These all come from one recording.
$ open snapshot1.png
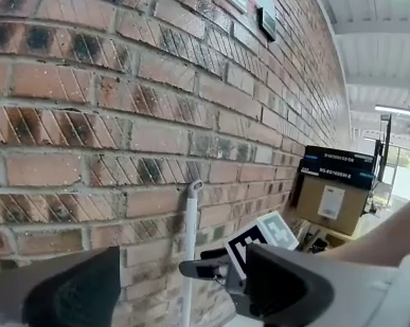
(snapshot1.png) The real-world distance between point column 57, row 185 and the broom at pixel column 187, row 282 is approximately 34.0 cm.
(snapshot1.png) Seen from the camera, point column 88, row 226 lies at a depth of 20.9 cm.
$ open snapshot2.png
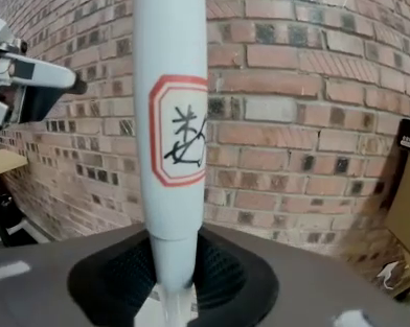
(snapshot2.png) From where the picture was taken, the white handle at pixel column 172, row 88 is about 5.0 cm away.
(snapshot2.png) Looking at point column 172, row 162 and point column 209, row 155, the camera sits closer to point column 172, row 162.
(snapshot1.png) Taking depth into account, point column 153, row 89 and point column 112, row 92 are 6.7 cm apart.
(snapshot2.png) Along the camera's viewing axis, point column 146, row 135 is 5.7 cm out.
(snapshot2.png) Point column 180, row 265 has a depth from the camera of 8.6 cm.
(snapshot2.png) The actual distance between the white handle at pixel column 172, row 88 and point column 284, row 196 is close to 44.0 cm.
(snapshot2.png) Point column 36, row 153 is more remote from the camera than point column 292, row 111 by 21.3 cm.
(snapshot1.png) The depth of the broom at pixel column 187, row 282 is 32.3 cm.
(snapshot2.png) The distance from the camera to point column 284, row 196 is 41.2 cm.
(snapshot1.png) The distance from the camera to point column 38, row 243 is 15.4 cm.
